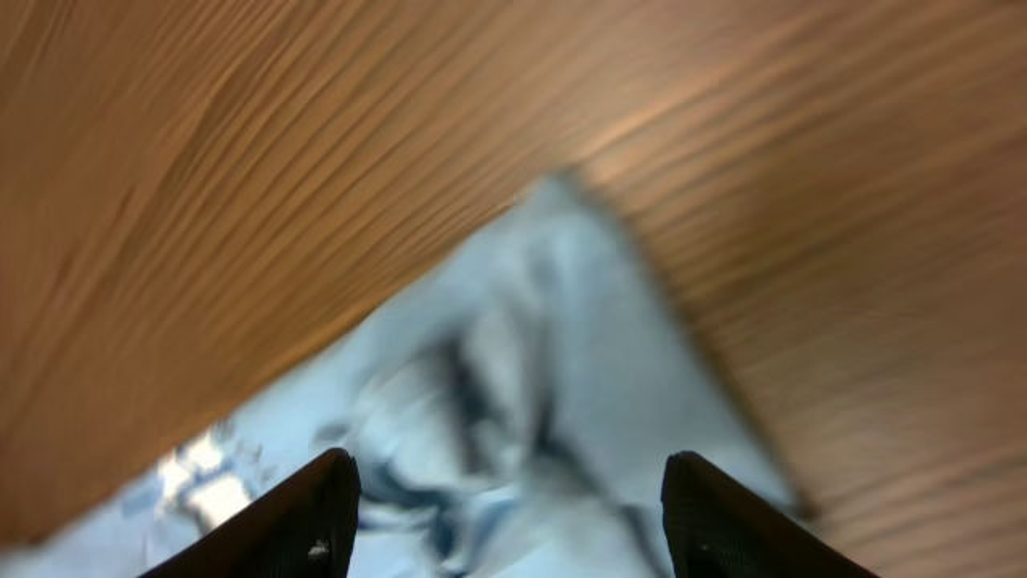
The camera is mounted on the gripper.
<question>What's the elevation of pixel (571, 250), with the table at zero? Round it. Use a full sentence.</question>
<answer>Measured up from the table, pixel (571, 250) is at 0 cm.</answer>
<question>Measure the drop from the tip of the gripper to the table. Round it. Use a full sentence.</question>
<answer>To bring its tips level with the table, the hand must descend 12 cm.</answer>
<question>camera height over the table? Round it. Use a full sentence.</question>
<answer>The camera is 20 cm above the table.</answer>
